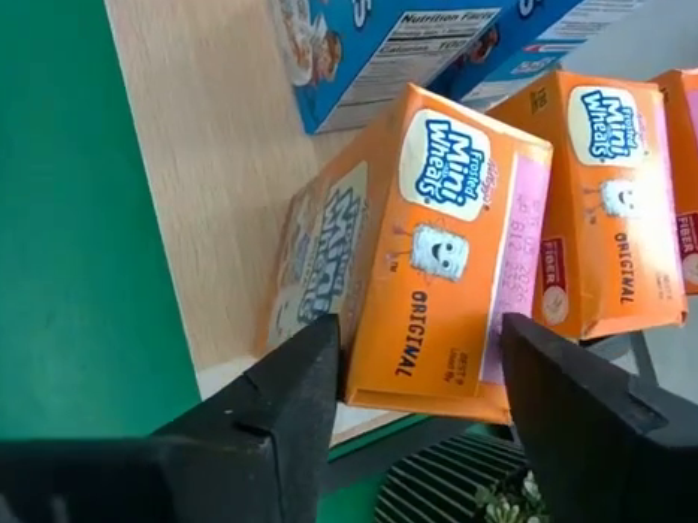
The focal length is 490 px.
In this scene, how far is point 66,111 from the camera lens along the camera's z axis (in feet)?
1.084

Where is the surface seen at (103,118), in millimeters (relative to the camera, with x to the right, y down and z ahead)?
(-164, -96, 337)

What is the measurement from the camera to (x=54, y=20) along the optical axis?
1.095 ft

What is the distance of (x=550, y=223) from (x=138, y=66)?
0.177 metres

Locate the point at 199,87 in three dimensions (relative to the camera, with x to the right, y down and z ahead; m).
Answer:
(-0.064, -0.075, 0.213)

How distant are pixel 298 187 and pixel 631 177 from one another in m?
0.140

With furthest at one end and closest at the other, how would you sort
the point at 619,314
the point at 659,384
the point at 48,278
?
the point at 659,384 → the point at 48,278 → the point at 619,314

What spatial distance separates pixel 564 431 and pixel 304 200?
0.434ft

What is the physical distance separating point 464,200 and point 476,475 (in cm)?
23.0

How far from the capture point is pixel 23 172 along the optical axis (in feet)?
1.044

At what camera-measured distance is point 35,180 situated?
320 mm

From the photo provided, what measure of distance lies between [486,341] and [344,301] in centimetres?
3.2

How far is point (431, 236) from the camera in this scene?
10.0 centimetres

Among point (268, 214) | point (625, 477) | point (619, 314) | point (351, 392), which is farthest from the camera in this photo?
point (268, 214)

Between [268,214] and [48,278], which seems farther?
[48,278]

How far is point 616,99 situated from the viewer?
125 mm

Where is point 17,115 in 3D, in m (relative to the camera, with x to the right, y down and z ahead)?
(-0.209, -0.092, 0.321)

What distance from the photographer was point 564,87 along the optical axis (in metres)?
0.123

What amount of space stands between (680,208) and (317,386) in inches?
5.34

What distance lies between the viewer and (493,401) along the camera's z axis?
0.338 ft

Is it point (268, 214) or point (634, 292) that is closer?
point (634, 292)

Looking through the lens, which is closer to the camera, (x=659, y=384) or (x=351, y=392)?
(x=351, y=392)

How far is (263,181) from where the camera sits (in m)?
0.217
